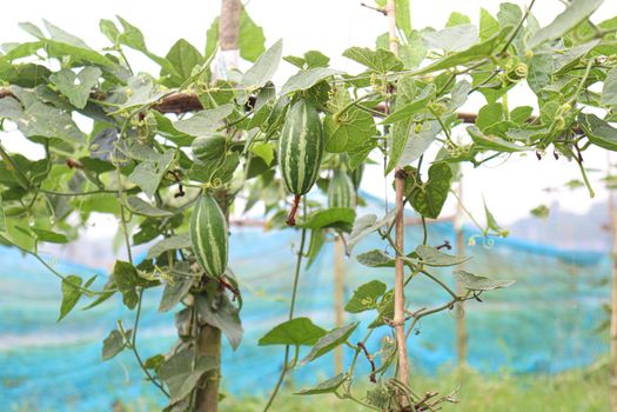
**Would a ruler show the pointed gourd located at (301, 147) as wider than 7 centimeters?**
No

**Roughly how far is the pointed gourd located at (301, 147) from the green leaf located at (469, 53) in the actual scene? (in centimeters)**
23.0

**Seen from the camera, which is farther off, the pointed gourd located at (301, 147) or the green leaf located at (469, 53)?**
pointed gourd

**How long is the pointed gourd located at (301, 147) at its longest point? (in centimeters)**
8.8

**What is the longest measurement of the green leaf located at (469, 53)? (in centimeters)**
8.2

